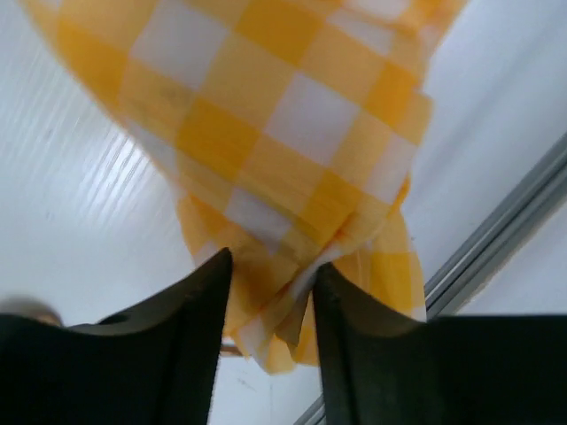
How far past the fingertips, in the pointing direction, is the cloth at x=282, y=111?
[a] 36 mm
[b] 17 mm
[a] 36 mm
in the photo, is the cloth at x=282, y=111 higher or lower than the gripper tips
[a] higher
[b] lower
[a] higher
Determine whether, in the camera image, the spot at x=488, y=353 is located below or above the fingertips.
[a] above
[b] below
[b] below
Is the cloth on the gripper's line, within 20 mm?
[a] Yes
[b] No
[b] No
